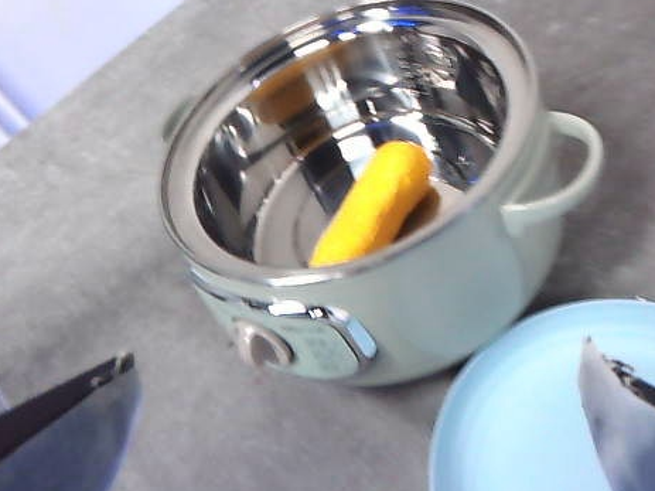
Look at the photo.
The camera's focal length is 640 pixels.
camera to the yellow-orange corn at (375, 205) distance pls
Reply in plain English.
I'd say 40.0 centimeters.

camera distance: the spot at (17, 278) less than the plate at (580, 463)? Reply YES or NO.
NO

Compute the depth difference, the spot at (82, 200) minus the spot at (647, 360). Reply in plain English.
Estimated 31.5 centimeters.

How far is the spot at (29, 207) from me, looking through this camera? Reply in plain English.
The depth is 69.6 centimeters.

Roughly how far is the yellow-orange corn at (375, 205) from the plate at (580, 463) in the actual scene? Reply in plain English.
It comes to 18.9 centimeters.

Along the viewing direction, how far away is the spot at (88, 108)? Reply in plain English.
Approximately 78.2 centimeters.

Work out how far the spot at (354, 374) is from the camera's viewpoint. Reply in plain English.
Depth: 36.6 centimeters.

